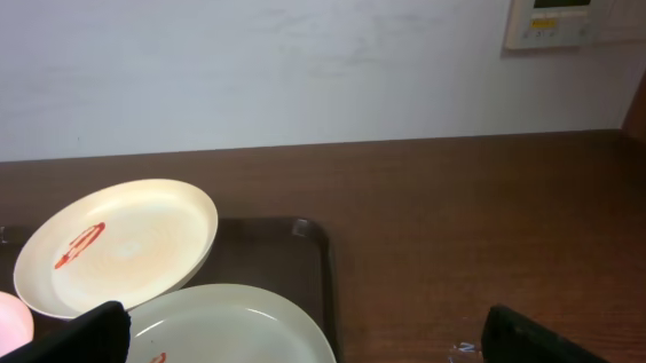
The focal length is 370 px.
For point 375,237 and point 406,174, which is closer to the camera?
point 375,237

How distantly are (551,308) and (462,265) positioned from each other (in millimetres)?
76

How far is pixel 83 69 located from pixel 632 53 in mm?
830

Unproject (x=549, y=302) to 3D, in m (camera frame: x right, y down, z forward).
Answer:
(0.188, 0.101, 0.315)

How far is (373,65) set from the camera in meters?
0.574

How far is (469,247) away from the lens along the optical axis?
378 mm

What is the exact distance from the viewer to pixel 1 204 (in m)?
0.480

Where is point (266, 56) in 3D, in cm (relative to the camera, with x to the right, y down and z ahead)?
(-8.6, -18.8, 55.8)

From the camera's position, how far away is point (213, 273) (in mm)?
352

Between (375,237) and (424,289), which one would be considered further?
(375,237)

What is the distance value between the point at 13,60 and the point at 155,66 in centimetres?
21.1

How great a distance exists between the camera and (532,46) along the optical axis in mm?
561

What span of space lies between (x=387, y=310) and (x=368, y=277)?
0.041 metres

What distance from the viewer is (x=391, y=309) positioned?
30.9cm

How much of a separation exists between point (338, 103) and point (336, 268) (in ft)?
1.055

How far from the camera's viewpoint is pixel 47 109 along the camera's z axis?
57.0 cm

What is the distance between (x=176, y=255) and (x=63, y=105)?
391mm

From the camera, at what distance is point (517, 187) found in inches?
18.94

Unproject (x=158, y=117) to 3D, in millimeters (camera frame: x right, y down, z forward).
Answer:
(-267, -104, 590)

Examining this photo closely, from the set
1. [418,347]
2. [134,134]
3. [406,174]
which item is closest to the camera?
[418,347]

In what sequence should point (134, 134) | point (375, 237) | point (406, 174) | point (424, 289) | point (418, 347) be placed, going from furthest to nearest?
1. point (134, 134)
2. point (406, 174)
3. point (375, 237)
4. point (424, 289)
5. point (418, 347)

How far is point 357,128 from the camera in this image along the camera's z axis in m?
0.622

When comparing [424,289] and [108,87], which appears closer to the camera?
[424,289]
